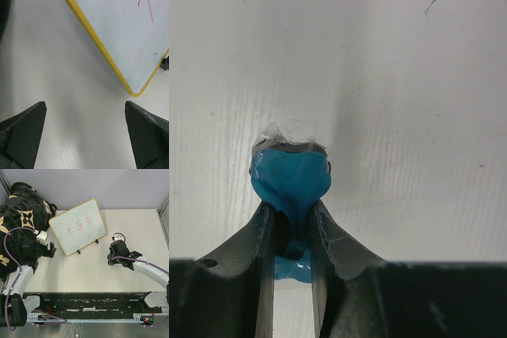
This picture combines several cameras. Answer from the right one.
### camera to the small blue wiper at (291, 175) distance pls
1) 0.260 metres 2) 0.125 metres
2

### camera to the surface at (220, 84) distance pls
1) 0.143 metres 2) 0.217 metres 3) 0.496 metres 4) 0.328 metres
2

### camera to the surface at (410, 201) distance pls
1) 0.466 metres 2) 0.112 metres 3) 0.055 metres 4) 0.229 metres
4

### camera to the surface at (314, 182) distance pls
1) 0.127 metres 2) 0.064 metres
1

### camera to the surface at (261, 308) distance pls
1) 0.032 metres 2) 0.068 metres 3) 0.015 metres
2

